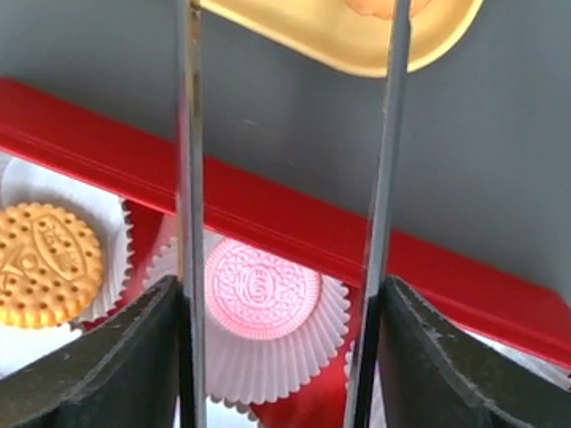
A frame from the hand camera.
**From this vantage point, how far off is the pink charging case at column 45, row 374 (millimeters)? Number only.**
Not in this picture.

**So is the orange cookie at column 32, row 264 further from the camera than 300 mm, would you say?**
No.

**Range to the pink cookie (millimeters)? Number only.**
235

